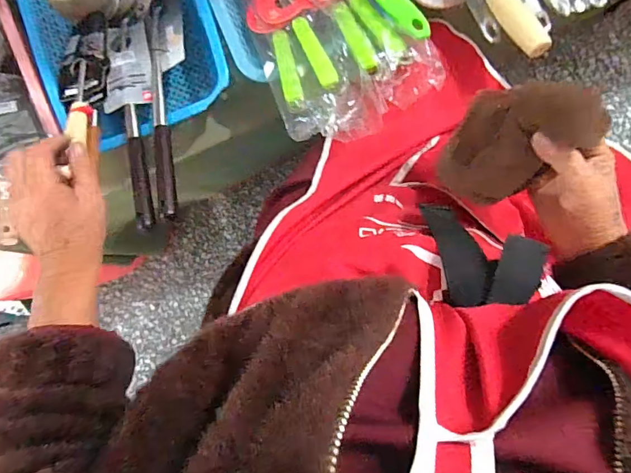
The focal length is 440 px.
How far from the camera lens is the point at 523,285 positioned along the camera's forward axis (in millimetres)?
293

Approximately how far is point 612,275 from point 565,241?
0.145ft

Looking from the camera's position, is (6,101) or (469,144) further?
(6,101)

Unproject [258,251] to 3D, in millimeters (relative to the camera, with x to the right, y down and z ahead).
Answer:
(-56, 12, 431)

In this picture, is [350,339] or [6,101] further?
[6,101]

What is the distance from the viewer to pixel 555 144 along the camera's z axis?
0.349 m

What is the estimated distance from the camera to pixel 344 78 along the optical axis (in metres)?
0.504

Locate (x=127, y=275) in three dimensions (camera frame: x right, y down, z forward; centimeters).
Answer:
(-47.9, 9.4, 113.3)

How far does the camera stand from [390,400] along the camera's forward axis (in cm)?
19.8

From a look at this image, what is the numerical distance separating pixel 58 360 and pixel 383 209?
0.300 metres

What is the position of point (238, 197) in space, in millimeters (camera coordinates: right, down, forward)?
(-193, -103, 1094)

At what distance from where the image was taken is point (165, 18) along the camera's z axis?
1.982 feet

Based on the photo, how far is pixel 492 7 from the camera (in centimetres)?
45.7

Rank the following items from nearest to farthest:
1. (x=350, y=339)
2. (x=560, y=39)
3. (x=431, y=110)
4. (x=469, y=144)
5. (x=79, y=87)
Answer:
(x=350, y=339), (x=469, y=144), (x=431, y=110), (x=79, y=87), (x=560, y=39)

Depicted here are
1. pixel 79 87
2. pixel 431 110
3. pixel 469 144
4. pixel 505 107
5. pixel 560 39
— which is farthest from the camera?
pixel 560 39

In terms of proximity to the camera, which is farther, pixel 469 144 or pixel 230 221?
pixel 230 221

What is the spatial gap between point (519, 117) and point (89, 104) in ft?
1.660

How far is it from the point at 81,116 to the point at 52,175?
0.582 ft

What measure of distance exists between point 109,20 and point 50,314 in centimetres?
42.8

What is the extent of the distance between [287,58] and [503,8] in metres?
0.245

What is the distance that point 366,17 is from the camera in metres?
0.494

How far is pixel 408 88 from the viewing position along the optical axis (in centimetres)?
47.5

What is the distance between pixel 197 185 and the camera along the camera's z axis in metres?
1.100
